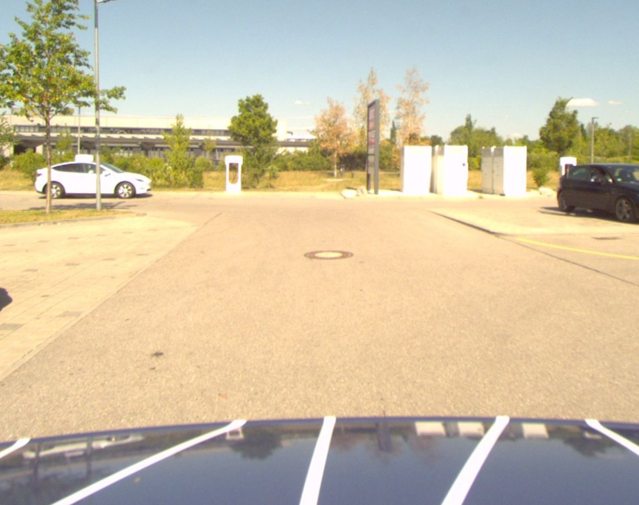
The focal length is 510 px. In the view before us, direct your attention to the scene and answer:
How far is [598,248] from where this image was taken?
9238mm

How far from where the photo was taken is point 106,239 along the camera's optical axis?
11.0 meters

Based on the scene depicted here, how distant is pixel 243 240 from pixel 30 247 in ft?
13.2

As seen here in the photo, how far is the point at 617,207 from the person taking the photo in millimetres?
12290

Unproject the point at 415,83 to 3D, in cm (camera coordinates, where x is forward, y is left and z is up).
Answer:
(3968, -790, 1369)

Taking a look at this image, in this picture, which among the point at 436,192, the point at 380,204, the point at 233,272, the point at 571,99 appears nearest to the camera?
the point at 233,272

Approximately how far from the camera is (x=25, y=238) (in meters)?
11.1

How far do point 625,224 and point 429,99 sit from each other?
103ft

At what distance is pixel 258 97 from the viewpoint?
98.4ft

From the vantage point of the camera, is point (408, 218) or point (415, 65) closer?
point (408, 218)

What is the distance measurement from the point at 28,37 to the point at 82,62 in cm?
161

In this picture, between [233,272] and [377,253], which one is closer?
[233,272]

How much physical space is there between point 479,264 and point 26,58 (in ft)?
39.1

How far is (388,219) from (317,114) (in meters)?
28.5

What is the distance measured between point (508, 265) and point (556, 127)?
30.6 meters

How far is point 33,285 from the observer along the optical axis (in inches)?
285

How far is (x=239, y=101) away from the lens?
97.9 ft

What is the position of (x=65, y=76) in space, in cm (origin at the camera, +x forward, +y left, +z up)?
(1227, 632, 439)

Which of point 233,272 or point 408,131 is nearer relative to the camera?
point 233,272

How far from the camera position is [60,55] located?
12.7 metres

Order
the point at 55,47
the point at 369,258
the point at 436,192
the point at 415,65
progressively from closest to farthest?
the point at 369,258, the point at 55,47, the point at 436,192, the point at 415,65

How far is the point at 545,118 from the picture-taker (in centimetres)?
3354

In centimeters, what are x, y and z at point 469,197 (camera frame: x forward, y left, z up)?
(2268, -673, 250)
